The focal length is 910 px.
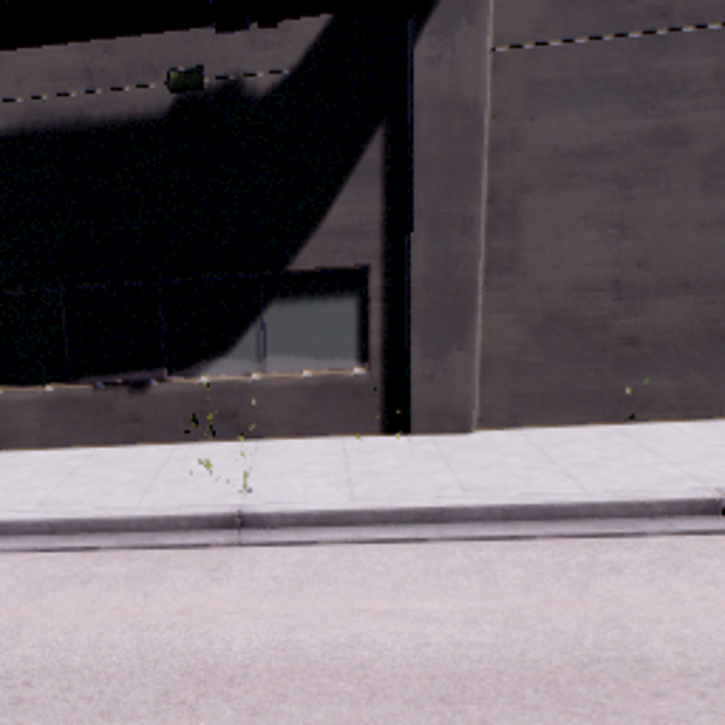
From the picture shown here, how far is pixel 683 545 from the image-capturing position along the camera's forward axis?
9.52 m

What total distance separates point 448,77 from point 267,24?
98.6 inches

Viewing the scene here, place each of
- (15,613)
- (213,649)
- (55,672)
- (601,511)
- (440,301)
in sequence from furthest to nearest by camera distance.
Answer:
(440,301)
(601,511)
(15,613)
(213,649)
(55,672)

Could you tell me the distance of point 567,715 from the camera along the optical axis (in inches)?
236

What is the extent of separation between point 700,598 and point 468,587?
6.07 ft

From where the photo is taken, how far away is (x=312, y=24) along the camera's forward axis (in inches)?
522

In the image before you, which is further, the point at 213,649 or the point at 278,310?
the point at 278,310

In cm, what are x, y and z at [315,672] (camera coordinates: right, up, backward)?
(-33, -233, -654)

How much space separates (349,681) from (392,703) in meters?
0.44

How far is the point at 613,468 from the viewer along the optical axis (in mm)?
11561

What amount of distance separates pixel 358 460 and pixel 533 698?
632 centimetres

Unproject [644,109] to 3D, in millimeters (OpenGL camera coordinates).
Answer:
(3381, 2970, -13676)

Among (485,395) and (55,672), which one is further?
(485,395)

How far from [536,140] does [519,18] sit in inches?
57.5

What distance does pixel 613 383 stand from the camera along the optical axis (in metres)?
14.1

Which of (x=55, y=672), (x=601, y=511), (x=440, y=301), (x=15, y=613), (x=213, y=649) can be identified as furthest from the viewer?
(x=440, y=301)

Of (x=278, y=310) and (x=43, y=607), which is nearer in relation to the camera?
(x=43, y=607)

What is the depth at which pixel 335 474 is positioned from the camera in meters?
11.6

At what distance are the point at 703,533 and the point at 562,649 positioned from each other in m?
3.37

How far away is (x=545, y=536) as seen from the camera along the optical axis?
383 inches

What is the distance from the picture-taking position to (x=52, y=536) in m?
9.74

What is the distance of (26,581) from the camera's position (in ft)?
27.7

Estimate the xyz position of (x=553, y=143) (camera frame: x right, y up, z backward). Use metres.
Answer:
(2.31, 2.63, -13.65)
